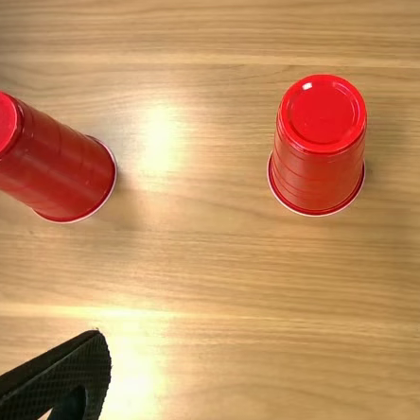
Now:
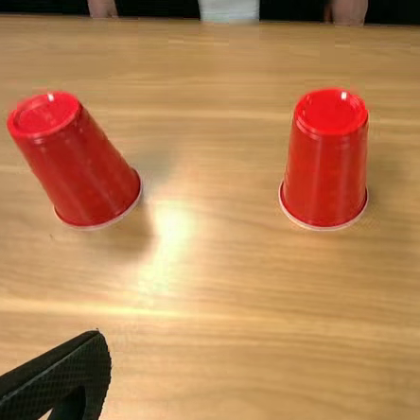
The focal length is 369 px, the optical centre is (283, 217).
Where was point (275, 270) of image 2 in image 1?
[267, 264]
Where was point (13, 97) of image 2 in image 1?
out of view
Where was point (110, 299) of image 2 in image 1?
[105, 300]
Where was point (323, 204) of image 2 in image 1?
[315, 198]
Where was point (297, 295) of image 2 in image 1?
[290, 291]
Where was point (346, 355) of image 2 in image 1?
[337, 351]
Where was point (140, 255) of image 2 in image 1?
[128, 252]
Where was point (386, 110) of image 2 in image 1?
[393, 46]
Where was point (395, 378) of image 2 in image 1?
[382, 372]
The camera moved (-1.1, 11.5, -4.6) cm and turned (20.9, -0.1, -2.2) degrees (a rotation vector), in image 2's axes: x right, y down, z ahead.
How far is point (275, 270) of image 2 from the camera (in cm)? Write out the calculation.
Match in image 1: (267, 264)
Lens distortion: small
Without the rotation = (267, 264) rotated by (-20.9, 0.1, 2.2) degrees = (261, 414)
Shift in y = 414 - 270 = 144 px
Pixels from centre = 414 - 217 = 197 px
Depth = (focal length · move down - pixels from centre · move ahead) / shift = (369 · 11.5 - 197 · (-4.6)) / 144 = (4243.5 - (-906.2)) / 144 = 5149.7 / 144 = 35.8 cm
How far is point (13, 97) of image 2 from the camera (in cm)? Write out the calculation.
Match in image 1: out of view, so can't triangulate
Depth ≈ 52.2 cm
